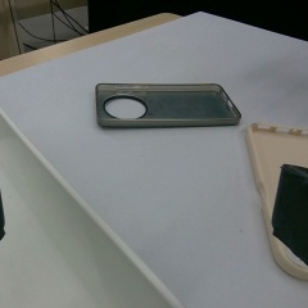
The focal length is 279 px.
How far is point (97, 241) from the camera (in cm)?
12.4
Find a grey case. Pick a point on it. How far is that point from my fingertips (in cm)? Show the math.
Where the fingertips would meet: pixel (138, 172), depth ≈ 11.4 cm
Grey case: pixel (164, 104), depth ≈ 34.7 cm
Forward = object depth − fingertip depth = 34.7 − 11.4 = 23.3 cm
Right of the fingertips ≈ 5.2 cm
Down from the fingertips ≈ -6.9 cm
Distance = √(forward² + right² + down²) = √(23.3² + 5.2² + (-6.9)²) = 24.9 cm
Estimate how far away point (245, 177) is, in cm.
26.2
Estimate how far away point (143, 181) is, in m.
0.255
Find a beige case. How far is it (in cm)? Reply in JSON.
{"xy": [298, 148], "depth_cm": 29.5}
